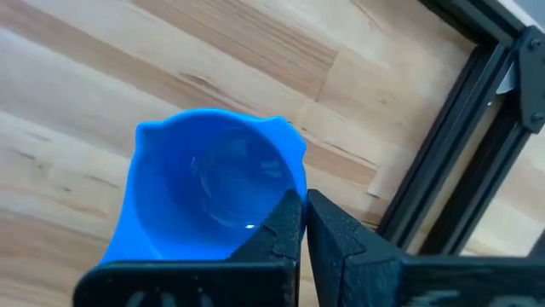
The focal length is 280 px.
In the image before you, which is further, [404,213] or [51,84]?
[404,213]

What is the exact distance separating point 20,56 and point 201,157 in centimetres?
12.3

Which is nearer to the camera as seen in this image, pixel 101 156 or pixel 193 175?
pixel 193 175

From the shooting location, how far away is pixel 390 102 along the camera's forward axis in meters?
0.215

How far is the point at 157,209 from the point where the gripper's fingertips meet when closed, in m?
0.068

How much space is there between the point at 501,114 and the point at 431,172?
82mm

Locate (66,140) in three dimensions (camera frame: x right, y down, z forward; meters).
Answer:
(-0.131, -0.009, 0.169)

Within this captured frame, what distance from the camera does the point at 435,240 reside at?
249mm

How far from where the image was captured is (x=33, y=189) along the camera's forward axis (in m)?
0.171

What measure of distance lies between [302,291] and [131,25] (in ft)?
0.778

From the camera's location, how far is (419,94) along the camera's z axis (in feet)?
0.720

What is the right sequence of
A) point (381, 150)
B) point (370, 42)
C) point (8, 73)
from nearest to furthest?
point (8, 73) < point (370, 42) < point (381, 150)

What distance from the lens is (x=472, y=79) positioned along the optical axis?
21.6 cm

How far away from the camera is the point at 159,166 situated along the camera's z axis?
0.407 feet

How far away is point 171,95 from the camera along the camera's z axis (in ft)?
0.582

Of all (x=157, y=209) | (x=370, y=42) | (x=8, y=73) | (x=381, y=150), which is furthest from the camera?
(x=381, y=150)

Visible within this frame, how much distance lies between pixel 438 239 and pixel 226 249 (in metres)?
0.211

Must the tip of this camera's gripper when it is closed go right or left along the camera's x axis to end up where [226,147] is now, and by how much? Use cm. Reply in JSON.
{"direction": "left", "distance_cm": 3.6}

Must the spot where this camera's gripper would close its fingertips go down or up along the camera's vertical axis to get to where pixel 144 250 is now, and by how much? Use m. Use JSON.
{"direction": "down", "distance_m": 0.024}

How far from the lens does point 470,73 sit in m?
0.218

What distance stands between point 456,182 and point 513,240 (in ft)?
0.366

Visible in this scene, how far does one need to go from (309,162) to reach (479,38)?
0.539 ft

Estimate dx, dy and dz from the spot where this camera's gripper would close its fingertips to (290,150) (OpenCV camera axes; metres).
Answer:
(-0.005, -0.020, 0.001)

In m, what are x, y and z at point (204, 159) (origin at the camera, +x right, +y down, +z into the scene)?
(-0.036, 0.002, 0.136)

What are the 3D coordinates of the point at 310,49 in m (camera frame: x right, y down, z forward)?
(0.023, -0.073, 0.191)

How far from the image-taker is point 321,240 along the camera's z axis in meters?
0.077
